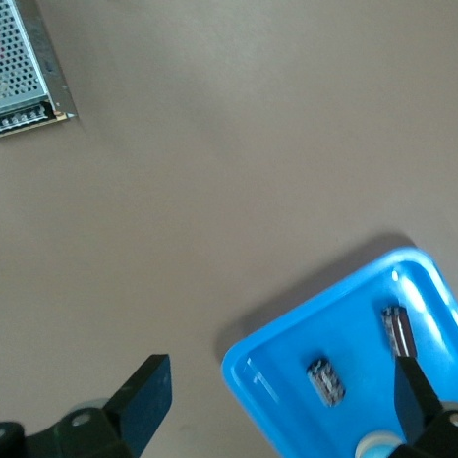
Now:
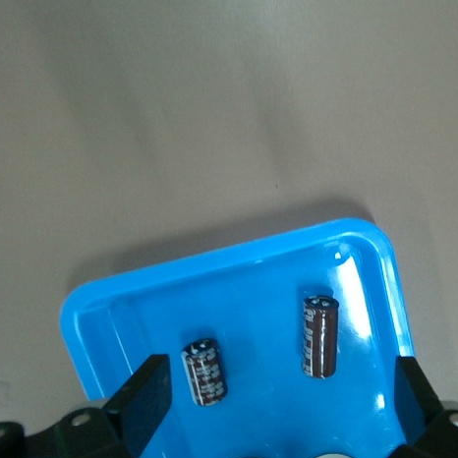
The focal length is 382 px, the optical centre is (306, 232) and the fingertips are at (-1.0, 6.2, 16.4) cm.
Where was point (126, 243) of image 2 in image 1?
[247, 309]
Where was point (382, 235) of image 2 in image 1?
[424, 253]
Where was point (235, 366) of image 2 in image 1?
[344, 371]
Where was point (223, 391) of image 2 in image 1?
[343, 392]
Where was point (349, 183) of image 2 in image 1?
[388, 222]
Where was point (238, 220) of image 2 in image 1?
[318, 271]
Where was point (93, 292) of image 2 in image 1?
[241, 350]
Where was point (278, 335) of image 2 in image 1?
[368, 341]
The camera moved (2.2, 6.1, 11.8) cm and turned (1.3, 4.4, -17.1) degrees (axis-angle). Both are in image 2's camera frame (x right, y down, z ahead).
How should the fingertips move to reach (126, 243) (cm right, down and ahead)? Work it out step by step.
Match in image 1: (247, 309)
Lens distortion: small
Without the rotation = (247, 309) rotated by (-1.3, -4.4, 17.1) degrees = (195, 294)
Shift in x = 195 - 126 = 69 px
Pixels from centre = 195 - 306 = -111 px
Depth = (focal length · move right - pixels from centre · move ahead) / shift = (382 · 2.2 - (-111) · 11.8) / 69 = (840.4 - (-1309.8)) / 69 = 2150.2 / 69 = 31.2 cm
Right of the camera = (x - centre x) · depth / focal length = (126 - 306) · 31.2 / 382 = -14.7 cm
Down from the camera = (y - centre y) · depth / focal length = (243 - 232) · 31.2 / 382 = 0.9 cm
From the fingertips = (right, down, depth) - fingertips = (-14.7, 0.9, 31.2) - (-1.0, 6.2, 16.4) = (-13.7, -5.3, 14.8) cm
Is that point where the fingertips would close? no
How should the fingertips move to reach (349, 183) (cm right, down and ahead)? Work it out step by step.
Match in image 1: (388, 222)
Lens distortion: small
Without the rotation = (388, 222) rotated by (-1.3, -4.4, 17.1) degrees = (356, 251)
Shift in y = 251 - 183 = 68 px
Pixels from centre = 251 - 232 = 19 px
Depth = (focal length · move down - pixels from centre · move ahead) / shift = (382 · 6.1 - 19 · 11.8) / 68 = (2330.2 - 224.2) / 68 = 2106 / 68 = 31.0 cm
Right of the camera = (x - centre x) · depth / focal length = (349 - 306) · 31.0 / 382 = 3.5 cm
Down from the camera = (y - centre y) · depth / focal length = (183 - 232) · 31.0 / 382 = -4.0 cm
From the fingertips = (right, down, depth) - fingertips = (3.5, -4.0, 31.0) - (-1.0, 6.2, 16.4) = (4.5, -10.2, 14.6) cm
Is that point where the fingertips would close? no
